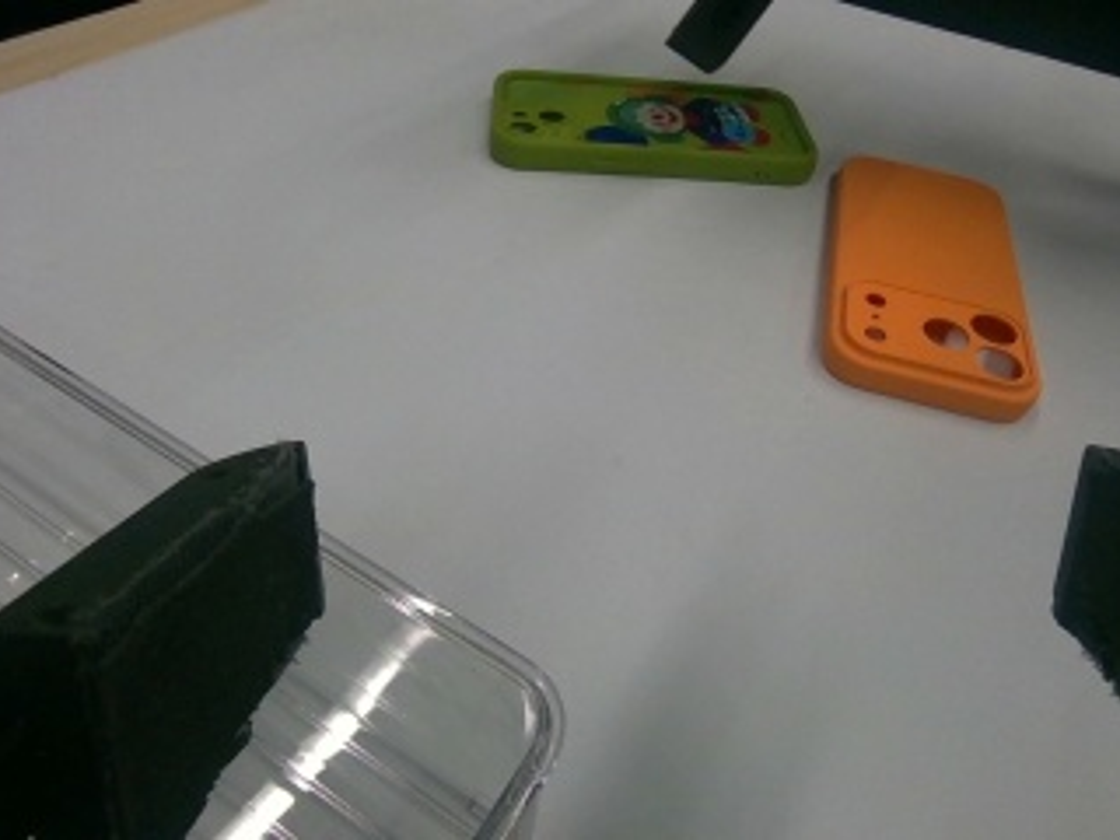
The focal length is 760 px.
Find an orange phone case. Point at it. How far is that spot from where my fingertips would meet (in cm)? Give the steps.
Where the fingertips would meet: at (688, 463), depth: about 11.2 cm
Orange phone case: at (929, 285), depth: about 28.6 cm
Ahead = object depth - fingertip depth = 28.6 - 11.2 = 17.4 cm
Right of the fingertips: about 10.8 cm
Down from the fingertips: about -5.7 cm
Distance = sqrt(ahead^2 + right^2 + down^2) = sqrt(17.4^2 + 10.8^2 + (-5.7)^2) = 21.3 cm
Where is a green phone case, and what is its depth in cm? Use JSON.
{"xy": [652, 127], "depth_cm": 34.9}
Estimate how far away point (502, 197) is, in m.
0.318
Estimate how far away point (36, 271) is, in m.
0.257
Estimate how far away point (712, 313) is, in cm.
28.2
